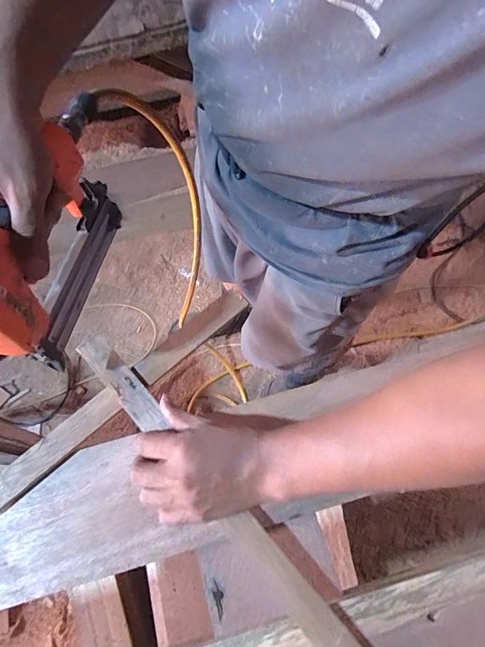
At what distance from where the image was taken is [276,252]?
468 mm

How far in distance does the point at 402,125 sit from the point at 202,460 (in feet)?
0.94

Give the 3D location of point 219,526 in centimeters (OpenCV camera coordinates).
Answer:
(-2.4, 20.5, 38.2)

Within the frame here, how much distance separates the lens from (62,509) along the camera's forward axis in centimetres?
39.1

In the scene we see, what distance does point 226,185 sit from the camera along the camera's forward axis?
1.362 feet

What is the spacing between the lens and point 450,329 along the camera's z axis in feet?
4.37

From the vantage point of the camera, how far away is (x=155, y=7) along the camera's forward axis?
692mm

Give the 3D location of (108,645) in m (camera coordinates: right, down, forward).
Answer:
(-0.292, 0.702, 0.804)

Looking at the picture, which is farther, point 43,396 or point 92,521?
point 43,396

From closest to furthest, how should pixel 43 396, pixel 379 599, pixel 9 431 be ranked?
1. pixel 379 599
2. pixel 9 431
3. pixel 43 396

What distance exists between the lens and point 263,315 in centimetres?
63.5

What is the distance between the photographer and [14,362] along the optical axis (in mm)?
1265

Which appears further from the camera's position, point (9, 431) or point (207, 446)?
point (9, 431)

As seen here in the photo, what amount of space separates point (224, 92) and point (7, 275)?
21.6 cm

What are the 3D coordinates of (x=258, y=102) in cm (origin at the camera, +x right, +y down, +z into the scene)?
(1.1, -15.6, 28.0)

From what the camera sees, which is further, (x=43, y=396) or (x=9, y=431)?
(x=43, y=396)

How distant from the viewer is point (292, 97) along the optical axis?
25.1 cm

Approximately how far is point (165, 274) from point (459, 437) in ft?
4.08

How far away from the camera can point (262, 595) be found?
0.37 meters

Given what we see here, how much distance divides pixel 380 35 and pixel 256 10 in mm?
97

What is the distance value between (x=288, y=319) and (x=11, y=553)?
453mm

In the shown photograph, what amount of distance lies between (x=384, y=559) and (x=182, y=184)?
1236 mm

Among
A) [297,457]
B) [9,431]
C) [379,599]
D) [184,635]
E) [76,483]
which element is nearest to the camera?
[297,457]
